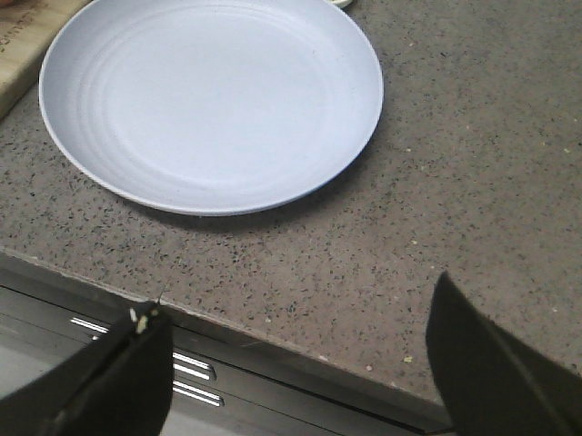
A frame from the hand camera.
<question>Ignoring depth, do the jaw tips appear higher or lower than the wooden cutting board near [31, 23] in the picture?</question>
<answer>lower</answer>
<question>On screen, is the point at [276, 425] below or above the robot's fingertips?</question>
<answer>below</answer>
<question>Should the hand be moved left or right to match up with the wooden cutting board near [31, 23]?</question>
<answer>left</answer>
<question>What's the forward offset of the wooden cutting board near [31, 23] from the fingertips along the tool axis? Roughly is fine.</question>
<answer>10 inches</answer>
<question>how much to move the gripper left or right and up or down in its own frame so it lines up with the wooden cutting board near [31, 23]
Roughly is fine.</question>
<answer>left: 8 inches, up: 3 inches</answer>
